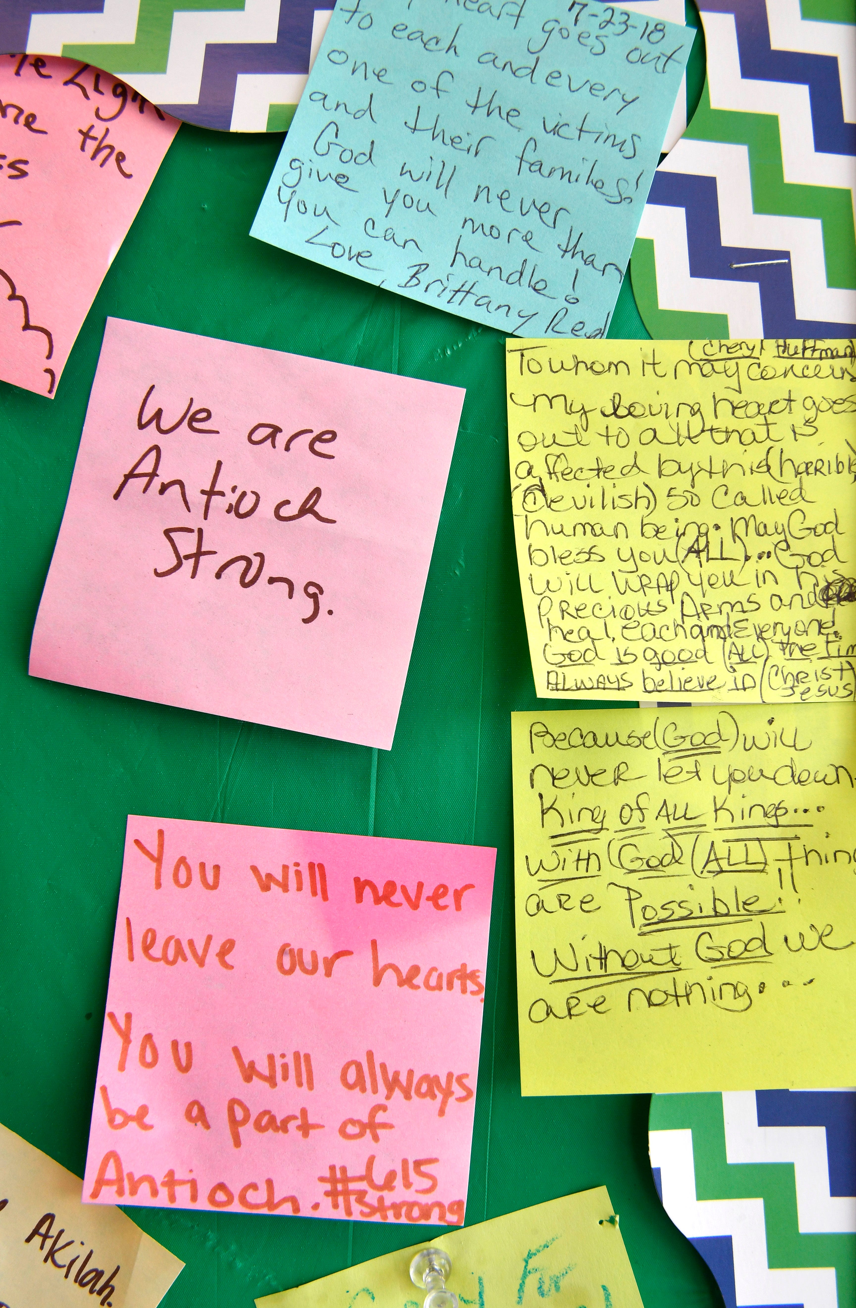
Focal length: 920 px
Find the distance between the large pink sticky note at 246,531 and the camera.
about 0.191 metres
